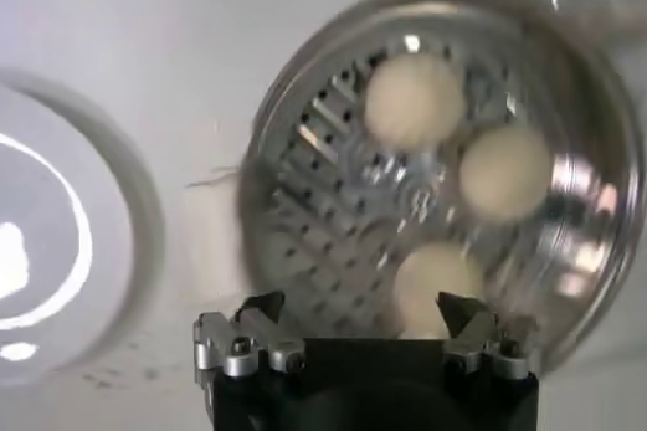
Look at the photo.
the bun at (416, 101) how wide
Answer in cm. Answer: That'd be about 7.5 cm.
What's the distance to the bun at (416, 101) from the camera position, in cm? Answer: 29.4 cm, roughly.
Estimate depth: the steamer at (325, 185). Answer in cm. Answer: Maybe 33.7 cm.
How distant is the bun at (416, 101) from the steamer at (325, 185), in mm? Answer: About 98 mm.
